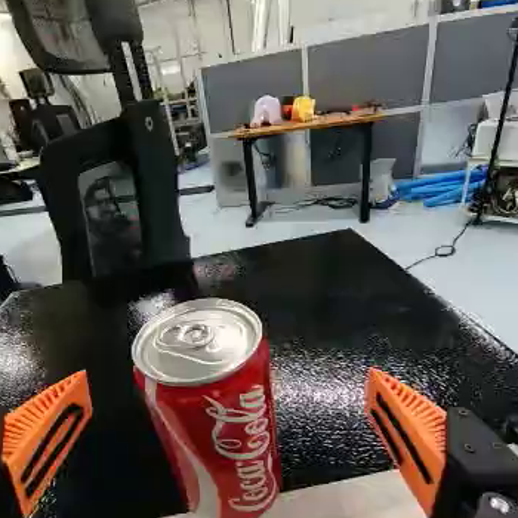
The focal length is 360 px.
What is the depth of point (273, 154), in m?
2.98
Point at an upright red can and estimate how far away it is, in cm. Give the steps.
Position in the image: (210, 444)
Endpoints: (157, 429), (272, 397)
Size in pixels = √((272 - 157)² + (429 - 397)²) = 119 px
Actual size ≈ 5.0 cm
Distance from the camera = focal length × actual size / size in pixels = 360 × 5.0 / 119 = 15.1 cm
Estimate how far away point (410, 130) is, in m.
2.64
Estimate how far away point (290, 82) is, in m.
2.70
